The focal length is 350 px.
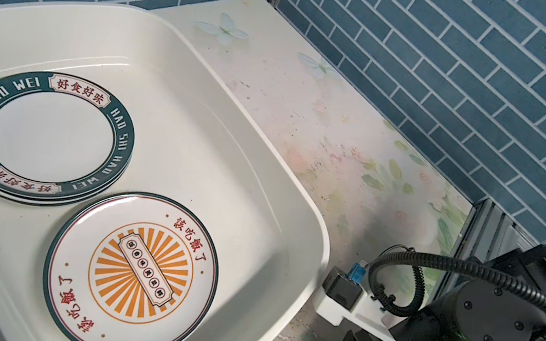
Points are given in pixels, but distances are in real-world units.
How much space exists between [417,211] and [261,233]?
1.144 feet

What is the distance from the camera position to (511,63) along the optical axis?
68.8 cm

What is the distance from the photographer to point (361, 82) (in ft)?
2.959

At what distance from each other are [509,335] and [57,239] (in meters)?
0.427

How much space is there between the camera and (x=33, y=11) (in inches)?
17.21

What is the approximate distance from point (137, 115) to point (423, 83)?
2.071ft

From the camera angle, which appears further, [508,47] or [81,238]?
[508,47]

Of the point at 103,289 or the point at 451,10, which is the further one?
the point at 451,10

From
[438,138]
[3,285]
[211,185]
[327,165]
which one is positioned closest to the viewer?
[3,285]

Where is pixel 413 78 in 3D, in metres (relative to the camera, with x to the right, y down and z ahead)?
(0.327, -0.198, 0.816)

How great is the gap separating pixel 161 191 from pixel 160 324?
165 millimetres

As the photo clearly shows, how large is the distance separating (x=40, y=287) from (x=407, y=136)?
0.803 meters

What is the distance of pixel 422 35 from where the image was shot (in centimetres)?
77.1

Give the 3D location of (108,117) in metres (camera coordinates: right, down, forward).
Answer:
(-0.222, -0.065, 0.463)

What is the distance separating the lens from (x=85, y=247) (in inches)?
14.56

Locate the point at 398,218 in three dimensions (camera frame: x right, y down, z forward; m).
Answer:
(0.230, 0.084, 0.637)

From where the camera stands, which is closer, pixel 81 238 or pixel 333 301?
pixel 333 301

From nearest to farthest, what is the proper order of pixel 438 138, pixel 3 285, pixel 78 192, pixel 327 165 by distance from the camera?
pixel 3 285, pixel 78 192, pixel 327 165, pixel 438 138

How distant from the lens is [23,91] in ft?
1.427

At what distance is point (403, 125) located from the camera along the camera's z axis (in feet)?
2.861

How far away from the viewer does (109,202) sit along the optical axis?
40.3 cm

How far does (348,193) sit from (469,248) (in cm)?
27.4

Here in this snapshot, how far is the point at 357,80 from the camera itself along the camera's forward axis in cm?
90.6
